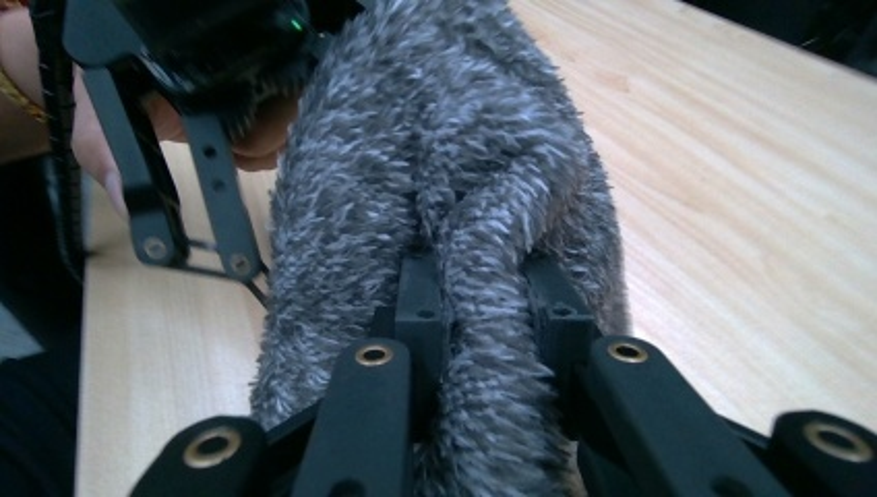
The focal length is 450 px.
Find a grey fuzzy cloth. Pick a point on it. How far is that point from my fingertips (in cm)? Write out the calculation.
Where the fingertips would meet: at (472, 282), depth ≈ 11.2 cm
Grey fuzzy cloth: at (439, 158), depth ≈ 9.3 cm
Ahead = object depth − fingertip depth = 9.3 − 11.2 = -1.9 cm
Right of the fingertips ≈ -0.8 cm
Down from the fingertips ≈ -2.7 cm
Distance = √(ahead² + right² + down²) = √((-1.9)² + (-0.8)² + (-2.7)²) = 3.4 cm
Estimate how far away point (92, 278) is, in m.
0.27
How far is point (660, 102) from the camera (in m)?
0.36
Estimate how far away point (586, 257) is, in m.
0.10
